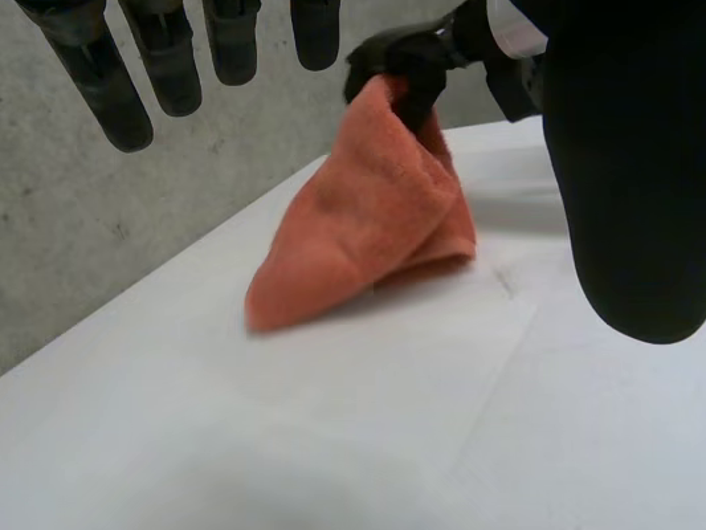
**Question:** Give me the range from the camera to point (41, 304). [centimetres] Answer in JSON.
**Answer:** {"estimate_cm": 61.0}

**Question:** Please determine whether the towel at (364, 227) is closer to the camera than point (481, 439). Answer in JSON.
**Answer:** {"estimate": false}

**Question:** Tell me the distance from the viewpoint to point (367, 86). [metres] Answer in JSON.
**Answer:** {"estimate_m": 0.445}

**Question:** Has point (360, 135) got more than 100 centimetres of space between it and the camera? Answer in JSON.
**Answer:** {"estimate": false}

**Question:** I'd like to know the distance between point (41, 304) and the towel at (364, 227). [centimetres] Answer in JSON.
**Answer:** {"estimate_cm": 43.3}

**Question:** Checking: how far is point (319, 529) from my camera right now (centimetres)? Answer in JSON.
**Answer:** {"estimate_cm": 26.5}

